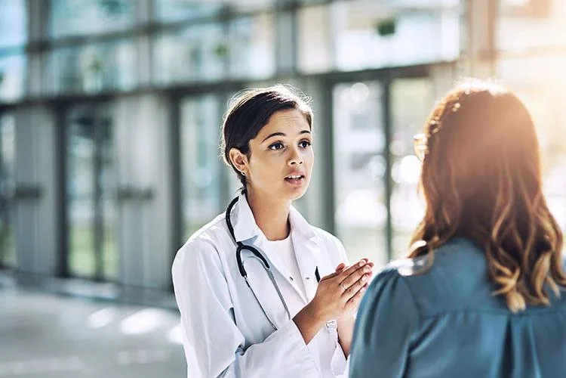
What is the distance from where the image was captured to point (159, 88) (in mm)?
9805

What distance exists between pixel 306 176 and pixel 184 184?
7961mm

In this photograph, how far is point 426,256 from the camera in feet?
4.42

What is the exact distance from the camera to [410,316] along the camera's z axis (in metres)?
1.32

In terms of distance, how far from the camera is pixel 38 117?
11.6 meters

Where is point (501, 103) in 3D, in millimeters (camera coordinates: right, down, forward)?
(369, -145, 1381)

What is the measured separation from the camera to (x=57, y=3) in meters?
11.3

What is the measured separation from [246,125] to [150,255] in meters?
8.19

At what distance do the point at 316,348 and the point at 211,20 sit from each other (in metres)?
7.95

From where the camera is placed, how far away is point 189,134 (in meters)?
9.75

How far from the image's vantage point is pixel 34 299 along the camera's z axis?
33.5ft

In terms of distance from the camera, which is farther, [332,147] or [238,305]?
[332,147]

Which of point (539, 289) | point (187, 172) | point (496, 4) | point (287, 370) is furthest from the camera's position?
point (187, 172)

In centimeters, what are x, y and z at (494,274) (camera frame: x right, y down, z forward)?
(34, 14, 133)

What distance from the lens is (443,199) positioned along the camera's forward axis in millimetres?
1394

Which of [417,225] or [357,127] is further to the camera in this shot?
[357,127]

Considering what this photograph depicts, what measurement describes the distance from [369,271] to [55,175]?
1040cm

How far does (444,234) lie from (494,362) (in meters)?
0.22

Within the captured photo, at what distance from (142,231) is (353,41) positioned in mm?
3627

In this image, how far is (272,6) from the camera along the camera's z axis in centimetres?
877

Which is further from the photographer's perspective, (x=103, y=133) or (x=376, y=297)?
(x=103, y=133)

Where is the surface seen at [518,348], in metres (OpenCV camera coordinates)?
(0.38, 0.26, 1.33)

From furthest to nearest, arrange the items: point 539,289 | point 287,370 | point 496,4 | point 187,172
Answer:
point 187,172 > point 496,4 > point 287,370 > point 539,289
